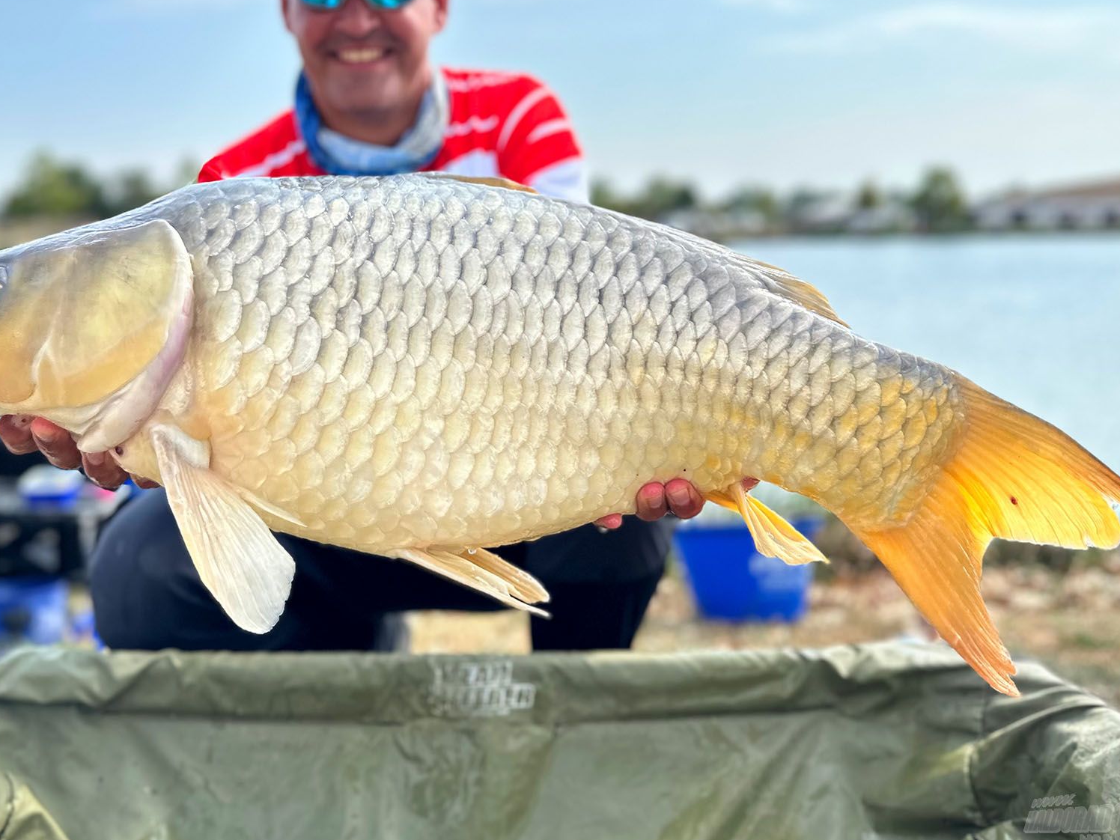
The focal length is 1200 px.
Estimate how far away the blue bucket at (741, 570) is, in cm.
286.7
